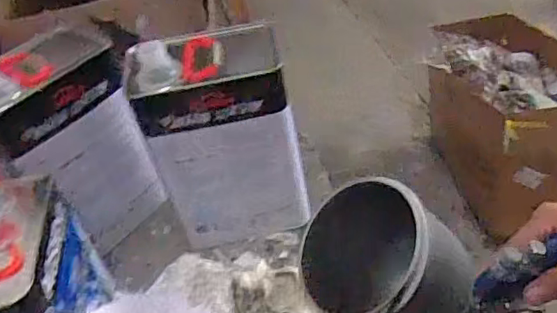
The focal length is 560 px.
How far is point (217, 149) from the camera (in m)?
0.631
